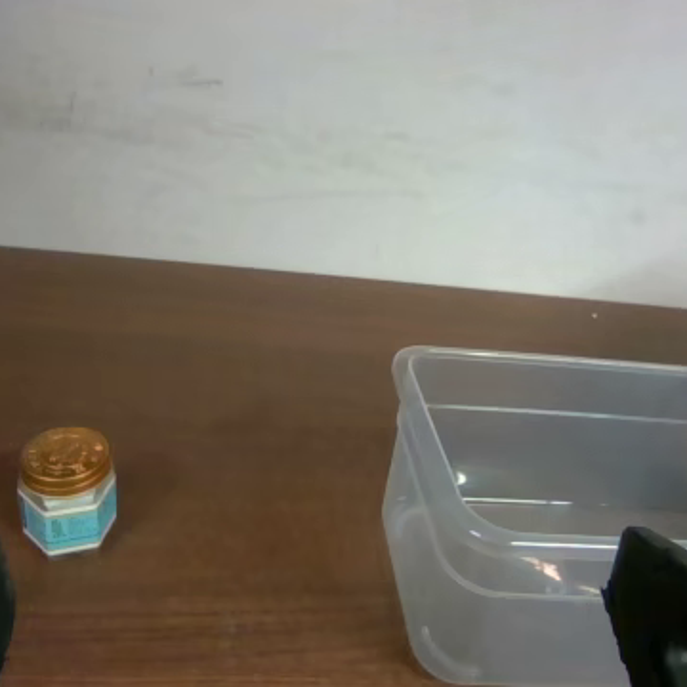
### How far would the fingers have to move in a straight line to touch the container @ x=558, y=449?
About 29.0 cm.

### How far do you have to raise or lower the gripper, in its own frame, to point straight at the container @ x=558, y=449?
Down 13.5 cm.

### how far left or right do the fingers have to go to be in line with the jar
Left 11.1 cm.

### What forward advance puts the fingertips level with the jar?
About 15.1 cm.

